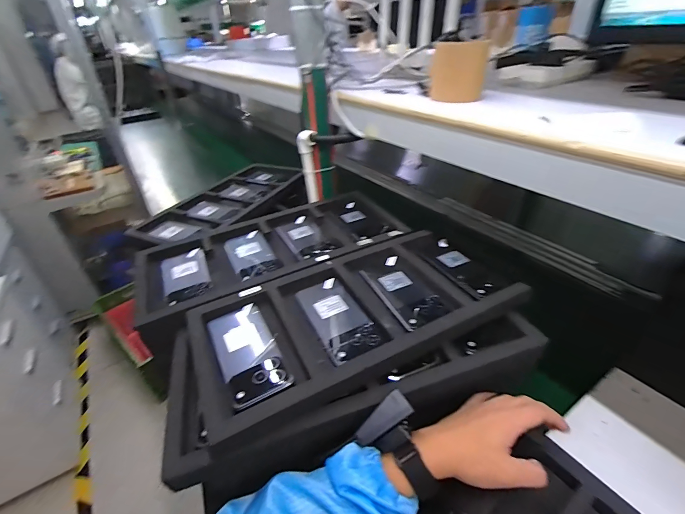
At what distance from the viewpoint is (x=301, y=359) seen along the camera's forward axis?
0.430 metres

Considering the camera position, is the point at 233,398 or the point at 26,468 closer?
the point at 233,398

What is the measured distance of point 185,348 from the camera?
46.1 cm

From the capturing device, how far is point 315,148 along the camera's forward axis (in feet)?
2.328

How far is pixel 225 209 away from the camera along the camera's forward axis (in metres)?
0.894

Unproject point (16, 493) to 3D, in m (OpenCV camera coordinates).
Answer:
(-1.196, 0.867, 1.235)

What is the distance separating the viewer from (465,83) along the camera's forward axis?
0.526 m

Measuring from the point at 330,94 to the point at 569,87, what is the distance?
0.412 meters

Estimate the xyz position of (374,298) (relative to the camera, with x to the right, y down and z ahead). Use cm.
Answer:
(4.8, 6.2, 50.6)

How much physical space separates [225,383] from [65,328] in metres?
2.060

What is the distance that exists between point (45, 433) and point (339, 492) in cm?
154.8

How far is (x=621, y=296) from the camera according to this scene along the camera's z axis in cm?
72.0

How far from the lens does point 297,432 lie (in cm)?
38.4

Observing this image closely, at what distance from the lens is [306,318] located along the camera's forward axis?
48.4cm

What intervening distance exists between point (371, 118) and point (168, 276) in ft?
1.510

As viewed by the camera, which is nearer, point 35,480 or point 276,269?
point 276,269

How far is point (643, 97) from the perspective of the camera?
19.26 inches

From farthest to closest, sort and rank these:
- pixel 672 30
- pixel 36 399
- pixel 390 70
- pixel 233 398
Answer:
pixel 36 399
pixel 390 70
pixel 672 30
pixel 233 398

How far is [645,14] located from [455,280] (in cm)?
47.7

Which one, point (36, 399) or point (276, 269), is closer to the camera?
point (276, 269)

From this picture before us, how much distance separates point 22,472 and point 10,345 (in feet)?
1.588

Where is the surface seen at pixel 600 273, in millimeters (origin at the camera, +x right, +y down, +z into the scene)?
(580, 38, 756)

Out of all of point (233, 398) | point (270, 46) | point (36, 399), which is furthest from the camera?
point (270, 46)
